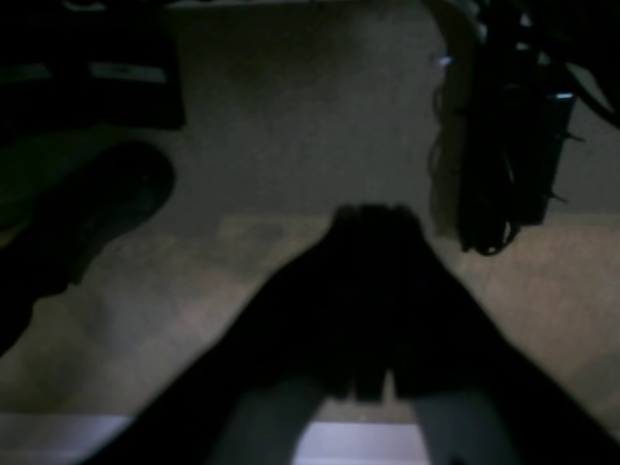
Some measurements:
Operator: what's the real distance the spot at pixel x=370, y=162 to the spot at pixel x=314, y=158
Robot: approx. 0.061 m
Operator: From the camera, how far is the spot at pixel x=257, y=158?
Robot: approx. 0.524 m
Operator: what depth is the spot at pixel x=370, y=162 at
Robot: approx. 0.505 m
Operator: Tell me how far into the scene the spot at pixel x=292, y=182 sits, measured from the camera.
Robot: approx. 0.535 m
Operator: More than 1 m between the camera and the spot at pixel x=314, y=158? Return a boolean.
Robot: false
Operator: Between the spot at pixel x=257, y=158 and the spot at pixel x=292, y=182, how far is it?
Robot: approx. 0.045 m
